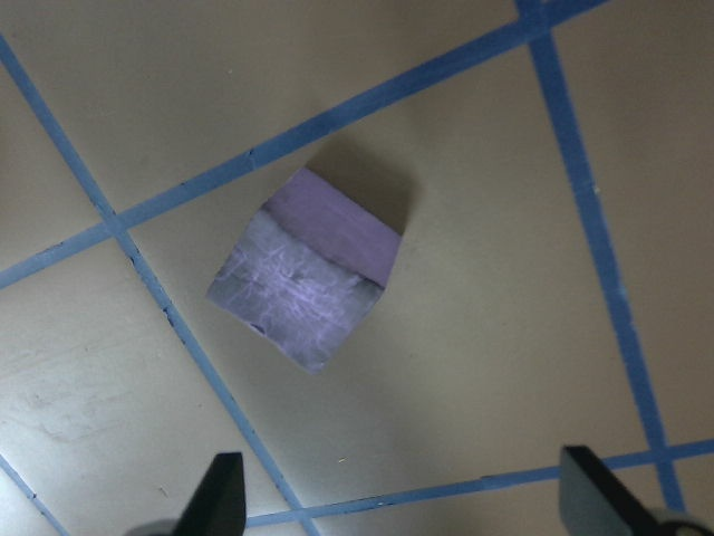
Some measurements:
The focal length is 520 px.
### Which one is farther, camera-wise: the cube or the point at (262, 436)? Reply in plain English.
The point at (262, 436) is further away.

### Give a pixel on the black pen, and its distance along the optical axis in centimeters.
This photo doesn't show any black pen.

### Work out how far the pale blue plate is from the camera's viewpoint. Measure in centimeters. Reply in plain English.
I can't find the pale blue plate in this picture.

